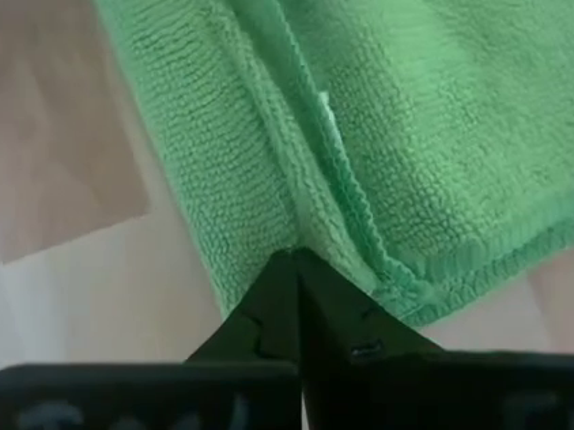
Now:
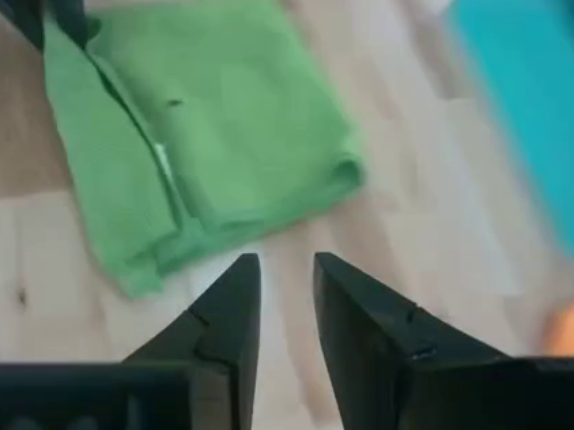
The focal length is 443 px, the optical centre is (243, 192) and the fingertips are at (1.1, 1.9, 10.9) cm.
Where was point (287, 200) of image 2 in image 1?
out of view
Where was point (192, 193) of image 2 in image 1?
[397, 193]
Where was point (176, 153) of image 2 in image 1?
[355, 96]
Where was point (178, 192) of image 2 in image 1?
[366, 196]
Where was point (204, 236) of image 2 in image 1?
[429, 289]
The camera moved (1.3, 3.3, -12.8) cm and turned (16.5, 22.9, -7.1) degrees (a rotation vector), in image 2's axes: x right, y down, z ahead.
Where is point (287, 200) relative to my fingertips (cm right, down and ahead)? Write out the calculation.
Match in image 1: out of view, so can't triangulate
Depth by eye: about 24.7 cm
Right of the camera = (x - centre x) * depth / focal length = (287 - 243) * 24.7 / 443 = 2.5 cm
Down from the camera = (y - centre y) * depth / focal length = (200 - 192) * 24.7 / 443 = 0.4 cm
From the fingertips = (right, down, depth) - fingertips = (2.5, 0.4, 24.7) - (1.1, 1.9, 10.9) = (1.4, -1.5, 13.8) cm
Between the fingers? no
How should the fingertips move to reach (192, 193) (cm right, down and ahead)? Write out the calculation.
Match in image 1: (397, 193)
Lens distortion: small
Without the rotation = (397, 193) rotated by (-16.5, -22.9, 7.1) degrees = (207, 330)
Shift in y = 330 - 193 = 137 px
Pixels from centre = 330 - 192 = 138 px
Depth = (focal length * move down - pixels from centre * move ahead) / shift = (443 * 3.3 - 138 * (-12.8)) / 137 = (1461.9 - (-1766.4)) / 137 = 3228.3 / 137 = 23.6 cm
Right of the camera = (x - centre x) * depth / focal length = (192 - 243) * 23.6 / 443 = -2.7 cm
Down from the camera = (y - centre y) * depth / focal length = (193 - 192) * 23.6 / 443 = 0.1 cm
From the fingertips = (right, down, depth) - fingertips = (-2.7, 0.1, 23.6) - (1.1, 1.9, 10.9) = (-3.8, -1.8, 12.7) cm
Between the fingers? no
